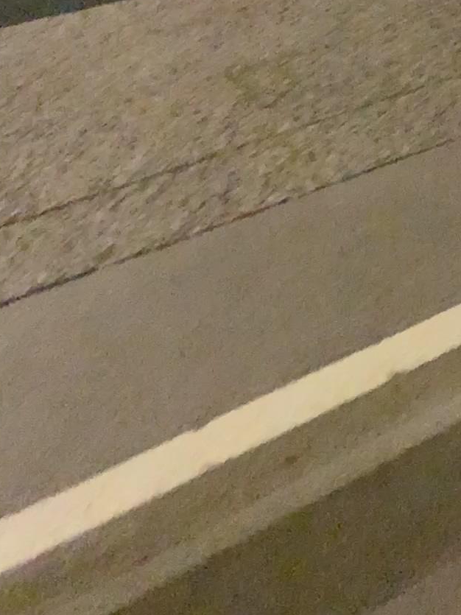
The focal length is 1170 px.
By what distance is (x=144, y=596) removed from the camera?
3.91ft

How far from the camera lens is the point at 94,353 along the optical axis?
48.5 inches

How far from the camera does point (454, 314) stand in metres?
1.25

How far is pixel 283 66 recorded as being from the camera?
1782 millimetres

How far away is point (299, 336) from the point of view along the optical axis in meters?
1.25

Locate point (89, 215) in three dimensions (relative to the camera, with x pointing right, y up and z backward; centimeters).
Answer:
(-17, 11, -145)

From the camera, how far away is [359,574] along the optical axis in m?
1.20

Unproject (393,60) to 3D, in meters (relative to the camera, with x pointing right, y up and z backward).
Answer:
(0.25, 0.38, -1.79)

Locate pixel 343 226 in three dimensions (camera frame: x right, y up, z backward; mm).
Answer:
(137, 98, -1420)

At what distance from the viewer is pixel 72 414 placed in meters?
1.16

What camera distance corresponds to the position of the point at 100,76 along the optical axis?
175 cm

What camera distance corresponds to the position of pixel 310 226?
1.42 metres
